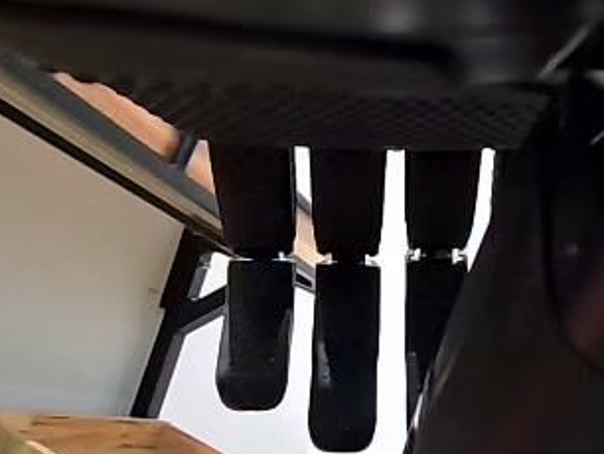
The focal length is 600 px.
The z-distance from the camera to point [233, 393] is 15 cm.
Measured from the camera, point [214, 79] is 6 cm away.
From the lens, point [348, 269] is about 16 cm away.
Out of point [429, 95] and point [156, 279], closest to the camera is point [429, 95].
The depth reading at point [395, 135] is 9 cm.
